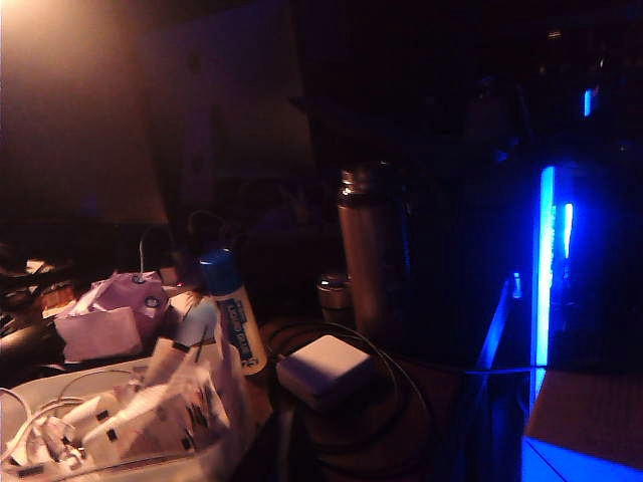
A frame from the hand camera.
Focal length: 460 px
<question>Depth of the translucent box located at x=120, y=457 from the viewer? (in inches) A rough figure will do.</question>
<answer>13 inches</answer>
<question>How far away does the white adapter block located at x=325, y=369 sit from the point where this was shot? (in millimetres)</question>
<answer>472 millimetres</answer>
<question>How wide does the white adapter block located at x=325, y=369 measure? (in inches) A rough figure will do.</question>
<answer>4 inches</answer>
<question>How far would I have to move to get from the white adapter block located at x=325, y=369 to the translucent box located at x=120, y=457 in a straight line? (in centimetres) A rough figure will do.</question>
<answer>20 centimetres</answer>
